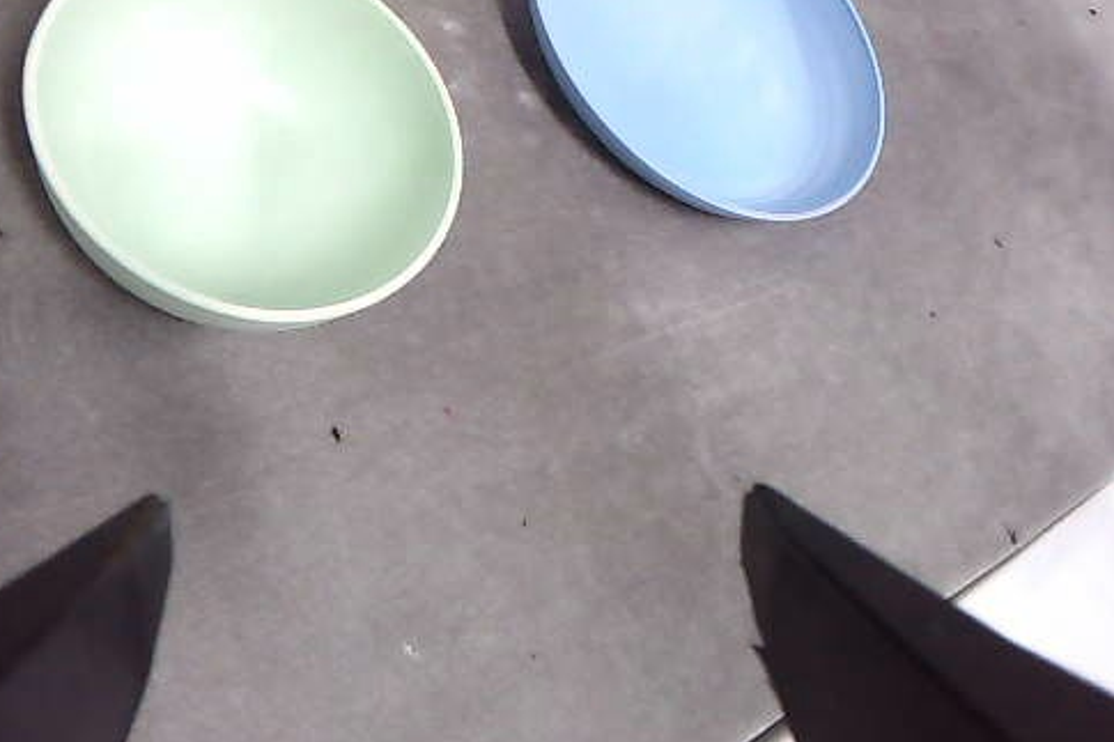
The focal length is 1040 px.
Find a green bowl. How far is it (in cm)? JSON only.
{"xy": [242, 125], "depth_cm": 37.4}
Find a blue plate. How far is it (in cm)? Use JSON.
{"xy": [706, 44], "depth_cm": 50.9}
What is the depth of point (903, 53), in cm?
58.8
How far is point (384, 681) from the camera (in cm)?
32.5
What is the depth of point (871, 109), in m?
0.518
